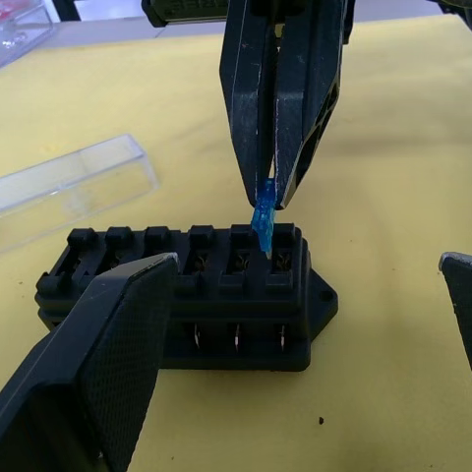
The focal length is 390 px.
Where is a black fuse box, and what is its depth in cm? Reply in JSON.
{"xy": [250, 310], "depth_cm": 12.0}
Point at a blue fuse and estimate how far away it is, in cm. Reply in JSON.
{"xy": [264, 216], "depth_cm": 11.5}
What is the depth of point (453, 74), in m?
0.301
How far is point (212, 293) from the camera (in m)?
0.121
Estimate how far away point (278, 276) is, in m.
0.118
